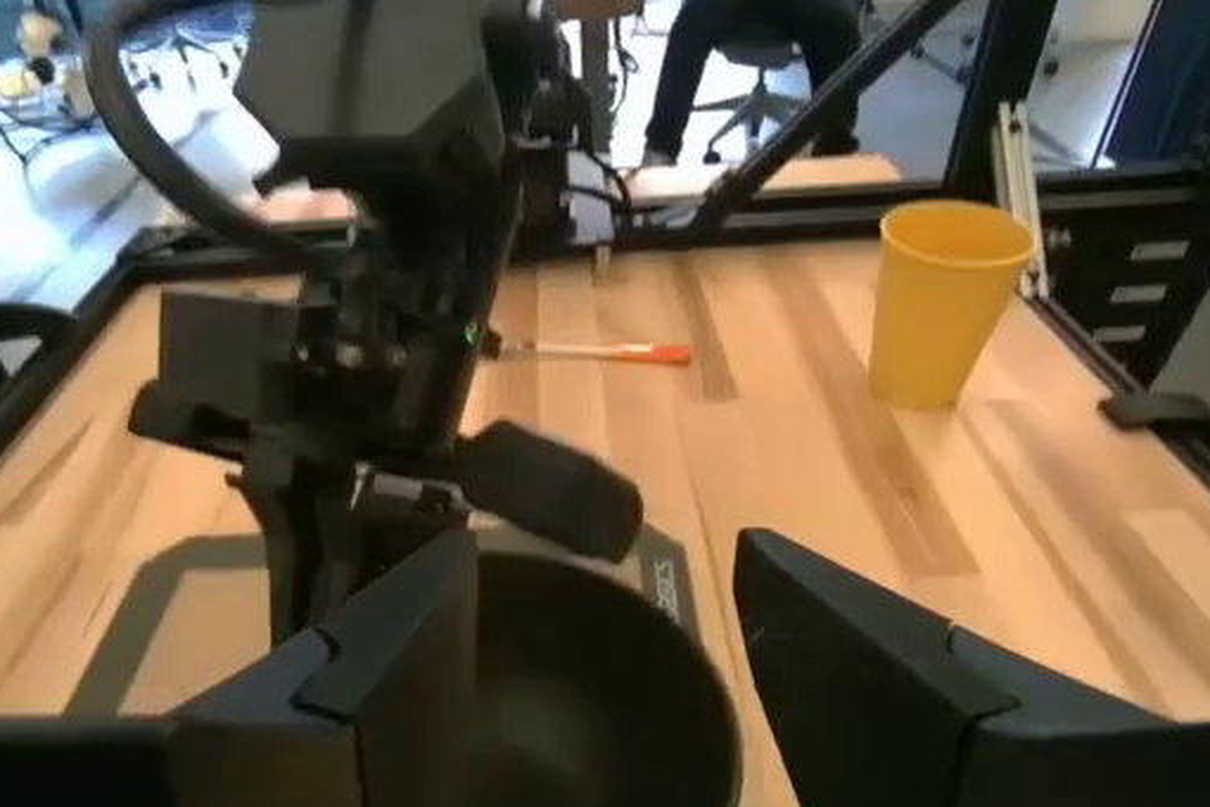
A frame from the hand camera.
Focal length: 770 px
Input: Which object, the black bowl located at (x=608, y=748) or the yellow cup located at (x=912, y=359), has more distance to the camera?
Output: the yellow cup
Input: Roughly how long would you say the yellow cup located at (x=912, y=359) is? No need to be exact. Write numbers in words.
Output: twelve centimetres
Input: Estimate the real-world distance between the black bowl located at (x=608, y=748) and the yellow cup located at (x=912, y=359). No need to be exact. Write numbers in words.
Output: thirty centimetres
